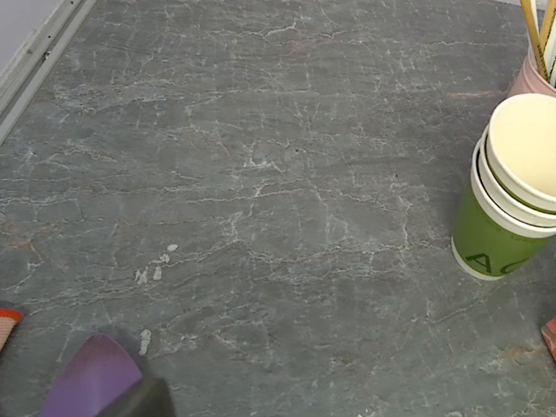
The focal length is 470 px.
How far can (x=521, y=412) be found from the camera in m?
0.35

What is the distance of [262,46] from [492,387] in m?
0.40

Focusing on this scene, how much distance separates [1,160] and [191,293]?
20.3 cm

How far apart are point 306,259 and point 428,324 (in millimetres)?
112

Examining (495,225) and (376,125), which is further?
(376,125)

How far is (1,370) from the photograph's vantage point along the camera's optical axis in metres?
0.39

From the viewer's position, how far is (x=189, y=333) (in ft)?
1.28

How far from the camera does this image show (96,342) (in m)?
0.37

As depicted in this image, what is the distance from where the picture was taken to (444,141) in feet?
1.54

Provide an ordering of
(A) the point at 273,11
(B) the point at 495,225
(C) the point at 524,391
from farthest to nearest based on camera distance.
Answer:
(A) the point at 273,11, (C) the point at 524,391, (B) the point at 495,225

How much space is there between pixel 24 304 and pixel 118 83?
8.25 inches

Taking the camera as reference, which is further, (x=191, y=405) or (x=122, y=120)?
(x=122, y=120)

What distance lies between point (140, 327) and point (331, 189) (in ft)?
0.59

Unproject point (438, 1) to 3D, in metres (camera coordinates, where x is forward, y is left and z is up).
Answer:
(0.587, -0.215, 0.261)

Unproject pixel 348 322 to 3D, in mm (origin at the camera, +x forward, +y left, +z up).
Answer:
(386, -59, -82)

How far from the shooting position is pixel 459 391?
0.35m

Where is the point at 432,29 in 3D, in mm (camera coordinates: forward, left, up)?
(560, -196, 214)

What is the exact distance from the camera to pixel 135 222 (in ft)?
1.43

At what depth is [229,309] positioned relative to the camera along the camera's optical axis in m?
0.40

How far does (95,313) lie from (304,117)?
0.23 m

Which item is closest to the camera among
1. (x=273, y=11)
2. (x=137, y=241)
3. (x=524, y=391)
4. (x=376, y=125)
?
(x=524, y=391)

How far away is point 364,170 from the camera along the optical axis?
456 millimetres

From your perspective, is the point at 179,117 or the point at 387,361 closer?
the point at 387,361
